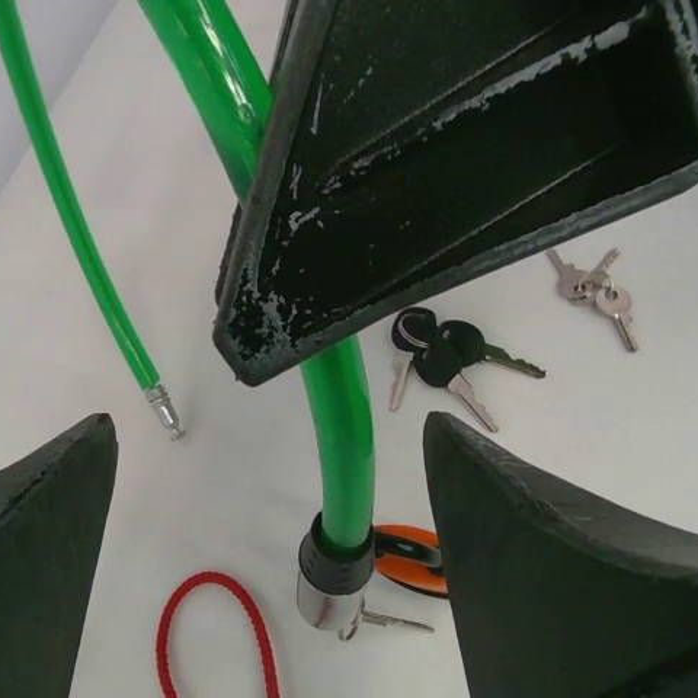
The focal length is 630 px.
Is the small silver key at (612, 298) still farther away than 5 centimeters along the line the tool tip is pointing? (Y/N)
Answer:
Y.
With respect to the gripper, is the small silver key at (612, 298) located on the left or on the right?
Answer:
I'd say right.
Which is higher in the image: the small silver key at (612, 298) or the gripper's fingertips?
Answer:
The small silver key at (612, 298) is higher in the image.
